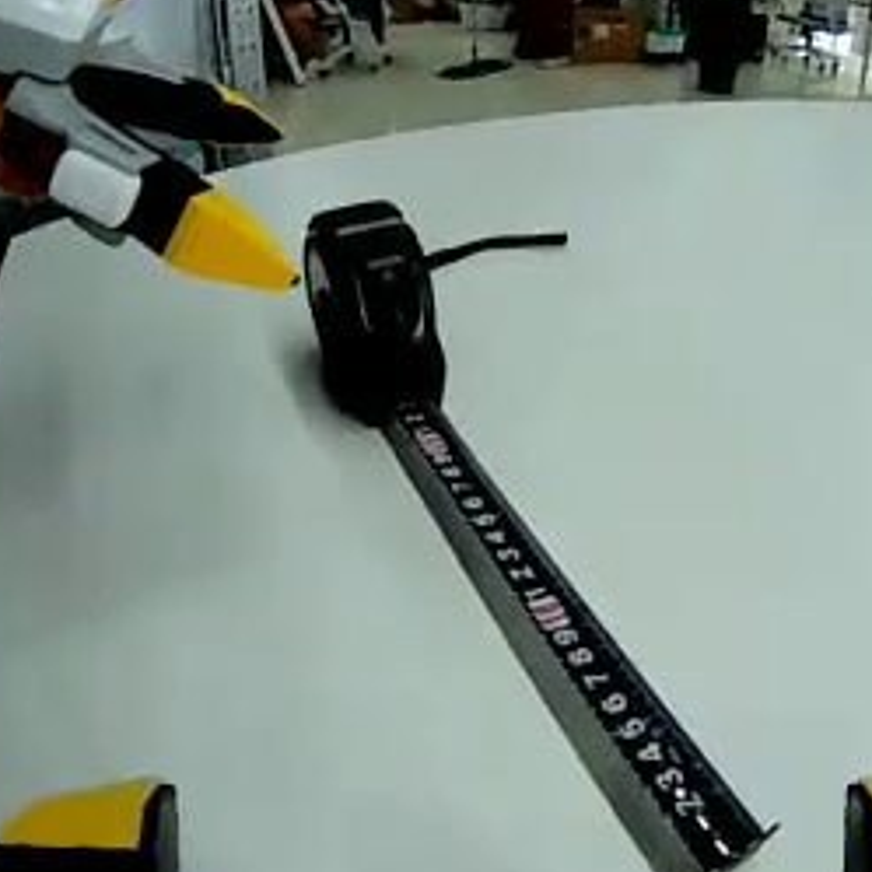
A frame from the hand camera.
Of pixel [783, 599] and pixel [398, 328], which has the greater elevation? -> Pixel [398, 328]
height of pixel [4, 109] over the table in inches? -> Approx. 6.4 in
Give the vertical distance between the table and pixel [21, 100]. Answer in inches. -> Approx. 6.5 in
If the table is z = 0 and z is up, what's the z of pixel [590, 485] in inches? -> Approx. 0.0 in
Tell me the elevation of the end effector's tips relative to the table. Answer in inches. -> Approx. 2.9 in
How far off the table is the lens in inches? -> Approx. 8.0 in
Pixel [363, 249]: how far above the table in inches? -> Approx. 2.9 in
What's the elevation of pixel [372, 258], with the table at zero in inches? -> Approx. 2.8 in
